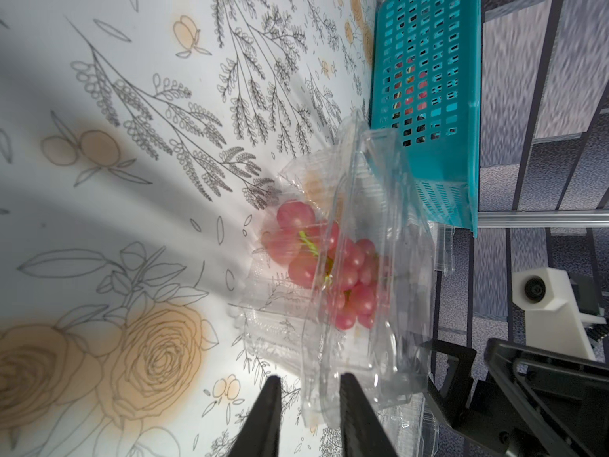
Q1. So is the teal basket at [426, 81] left of the fingers, or right of them?
A1. Right, I think.

Q2. Gripper vs the teal basket in the camera picture: move up or move down to point straight at it?
A2. That's a move up.

Q3. Would the gripper still be short of the teal basket after advancing 30 cm in the direction it points? Yes or no?
A3. no

